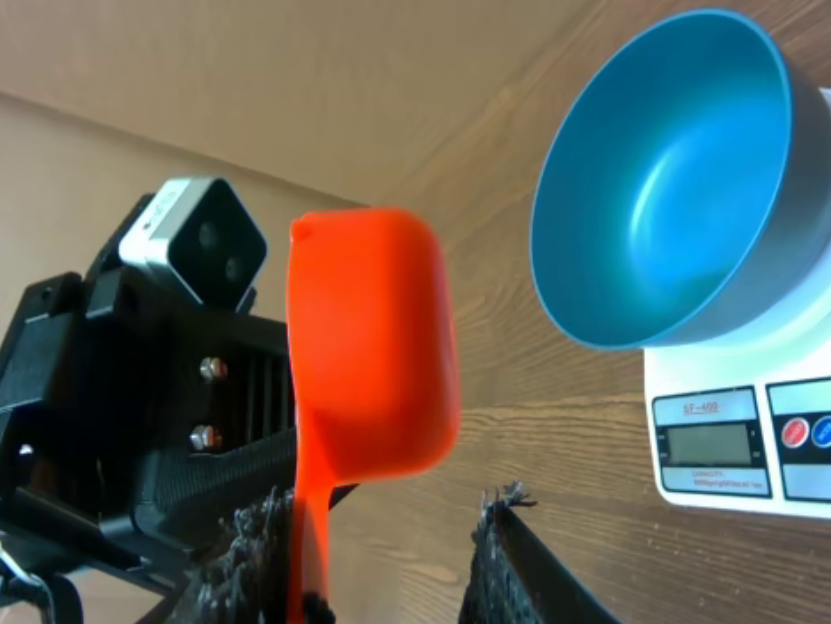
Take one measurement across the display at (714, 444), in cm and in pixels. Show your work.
True size ~ 4.4 cm
Opposite edges: (670, 444), (748, 444)
Size in the image = 748 - 670 = 78 px
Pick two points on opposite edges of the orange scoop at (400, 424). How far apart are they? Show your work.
True size ~ 2.8 cm
Opposite edges: (297, 424), (459, 424)
Size in the image = 459 - 297 = 162 px
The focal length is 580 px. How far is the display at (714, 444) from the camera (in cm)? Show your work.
Distance from the camera = focal length * true size / size in the image = 580 * 4.4 / 78 = 32.7 cm
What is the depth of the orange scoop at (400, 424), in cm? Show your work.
Distance from the camera = focal length * true size / size in the image = 580 * 2.8 / 162 = 10.0 cm
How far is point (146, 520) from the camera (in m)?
0.13
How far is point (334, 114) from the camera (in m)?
0.76
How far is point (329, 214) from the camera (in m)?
0.11
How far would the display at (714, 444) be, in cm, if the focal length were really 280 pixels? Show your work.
Distance from the camera = focal length * true size / size in the image = 280 * 4.4 / 78 = 15.8 cm
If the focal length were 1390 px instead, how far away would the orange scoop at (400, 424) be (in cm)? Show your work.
Distance from the camera = focal length * true size / size in the image = 1390 * 2.8 / 162 = 24.0 cm
